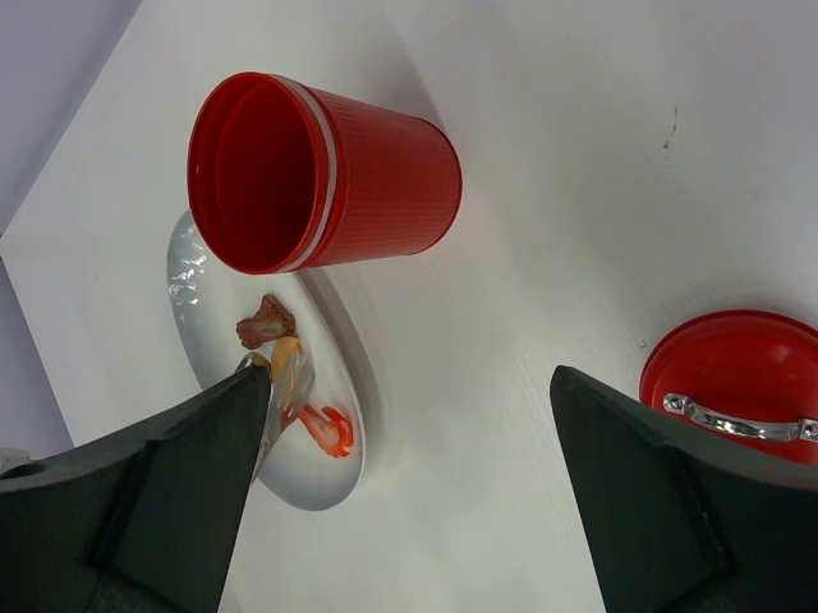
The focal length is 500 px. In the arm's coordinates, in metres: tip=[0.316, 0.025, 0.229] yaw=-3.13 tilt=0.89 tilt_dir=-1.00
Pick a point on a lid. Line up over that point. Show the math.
Lid: pixel (745, 364)
Where the gripper would land: (592, 298)
Offset right in the image ≈ 0.088 m
Offset up in the image ≈ -0.028 m
Image right, in the arm's axes = (cos(yaw), sin(yaw)) = (cos(-3.13), sin(-3.13)) = (-1.000, -0.012)
Image up, in the arm's axes = (-sin(yaw), cos(yaw)) = (0.012, -1.000)
Move = offset right × image right + offset up × image up = 0.088 × (-1.000, -0.012) + (-0.028) × (0.012, -1.000) = (-0.088, 0.027) m
Target = tip + move = (0.316, 0.025) + (-0.088, 0.027) = (0.228, 0.052) m
Length of the move = √((-0.088)² + 0.027²) = 0.092 m
Lined up already (within 0.02 m)? 0.092 ≥ 0.02, so no
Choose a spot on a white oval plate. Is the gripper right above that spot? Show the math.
White oval plate: pixel (211, 296)
Where the gripper would land: (592, 298)
Offset right in the image ≈ -0.381 m
Offset up in the image ≈ -0.018 m
Image right, in the arm's axes = (cos(yaw), sin(yaw)) = (cos(-3.13), sin(-3.13)) = (-1.000, -0.012)
Image up, in the arm's axes = (-sin(yaw), cos(yaw)) = (0.012, -1.000)
Move = offset right × image right + offset up × image up = -0.381 × (-1.000, -0.012) + (-0.018) × (0.012, -1.000) = (0.381, 0.023) m
Target = tip + move = (0.316, 0.025) + (0.381, 0.023) = (0.697, 0.048) m
Length of the move = √(0.381² + 0.023²) = 0.382 m
Lined up (within 0.02 m)? 0.382 ≥ 0.02, so no
